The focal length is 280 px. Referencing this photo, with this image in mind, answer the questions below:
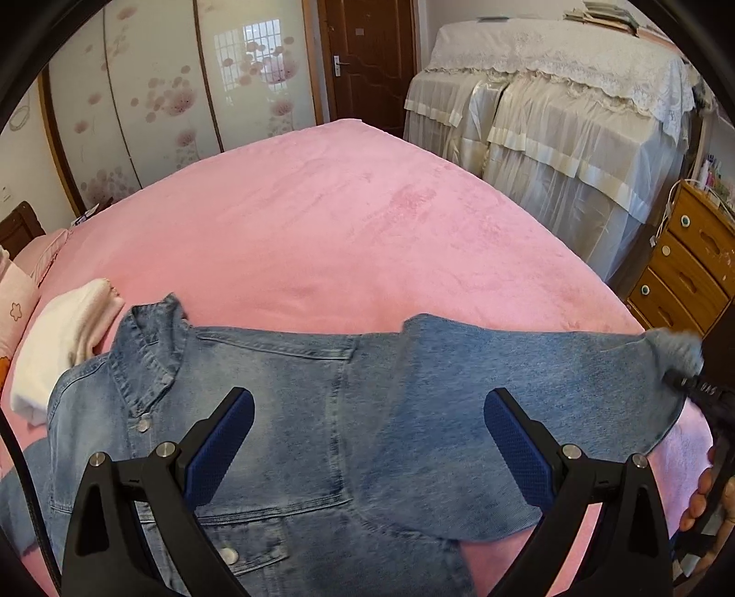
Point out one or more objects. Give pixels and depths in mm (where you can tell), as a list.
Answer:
- bed (348,221): 463 mm
- folded white garment (60,340)
- denim jacket (294,404): 253 mm

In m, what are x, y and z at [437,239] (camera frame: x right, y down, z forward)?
(0.108, -0.109, 0.408)

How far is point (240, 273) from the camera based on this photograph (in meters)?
0.397

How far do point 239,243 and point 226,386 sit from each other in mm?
289

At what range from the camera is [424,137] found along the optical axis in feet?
4.777

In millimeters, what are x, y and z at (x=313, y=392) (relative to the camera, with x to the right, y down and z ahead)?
(-50, 77, 260)

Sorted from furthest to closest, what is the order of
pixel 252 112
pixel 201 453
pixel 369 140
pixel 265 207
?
pixel 252 112 → pixel 369 140 → pixel 265 207 → pixel 201 453

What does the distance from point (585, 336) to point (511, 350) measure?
0.114 meters

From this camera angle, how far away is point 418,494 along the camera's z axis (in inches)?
7.05

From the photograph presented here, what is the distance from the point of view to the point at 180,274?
421 mm

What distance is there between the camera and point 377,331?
0.999ft

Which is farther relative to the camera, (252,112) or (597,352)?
(252,112)

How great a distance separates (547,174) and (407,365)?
3.243ft

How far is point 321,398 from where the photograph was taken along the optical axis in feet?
0.832

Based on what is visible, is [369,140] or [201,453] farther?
[369,140]

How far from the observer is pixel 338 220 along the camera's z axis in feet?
1.539

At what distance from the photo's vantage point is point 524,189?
87.9 cm

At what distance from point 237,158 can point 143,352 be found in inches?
36.72
